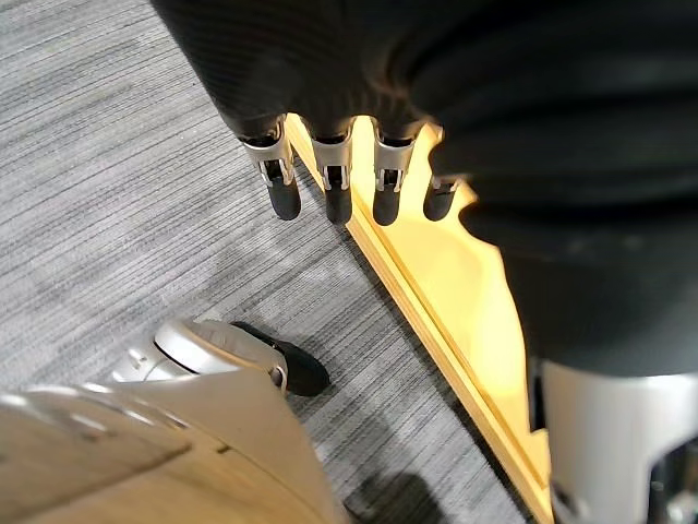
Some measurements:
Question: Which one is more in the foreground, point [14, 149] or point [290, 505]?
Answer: point [290, 505]

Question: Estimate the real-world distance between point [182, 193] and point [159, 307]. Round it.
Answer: about 18 centimetres

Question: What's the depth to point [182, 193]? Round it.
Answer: about 52 centimetres

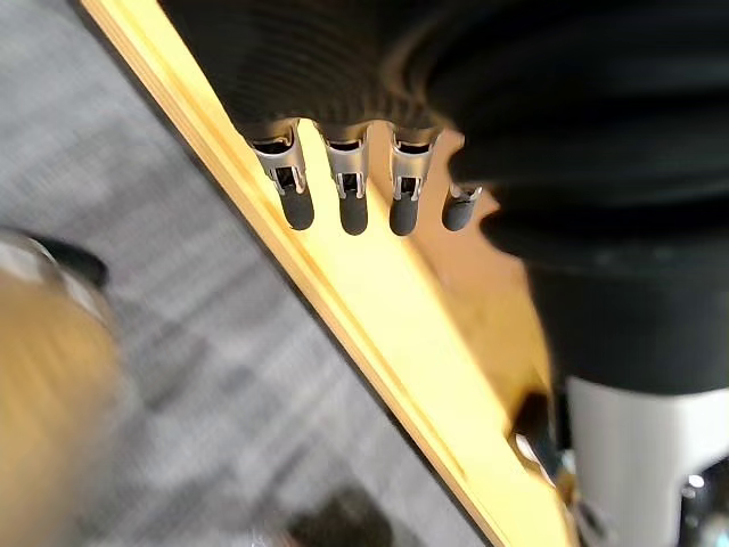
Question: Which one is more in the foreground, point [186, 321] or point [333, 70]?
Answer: point [333, 70]

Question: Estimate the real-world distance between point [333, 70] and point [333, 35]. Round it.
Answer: about 1 centimetre

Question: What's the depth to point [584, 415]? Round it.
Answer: about 7 centimetres

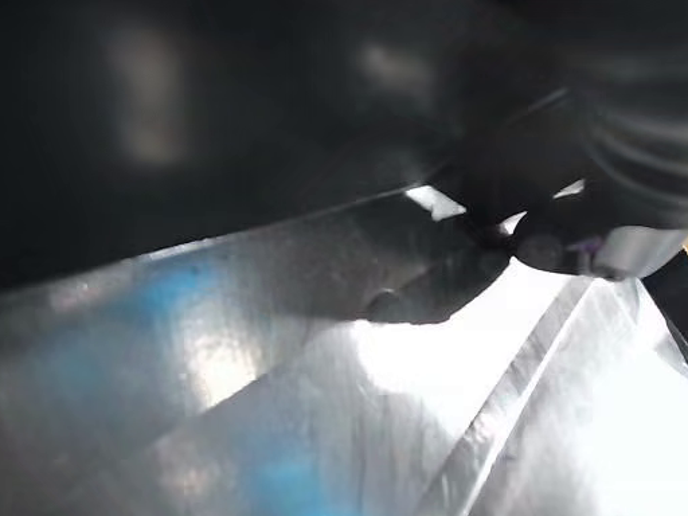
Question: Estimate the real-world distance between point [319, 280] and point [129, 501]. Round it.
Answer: about 4 centimetres

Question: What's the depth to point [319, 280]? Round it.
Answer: about 8 centimetres

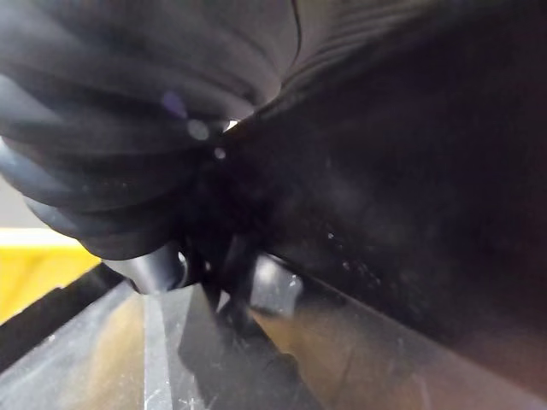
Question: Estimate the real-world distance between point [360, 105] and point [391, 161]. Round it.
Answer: about 2 centimetres

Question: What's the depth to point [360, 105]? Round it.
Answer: about 7 centimetres

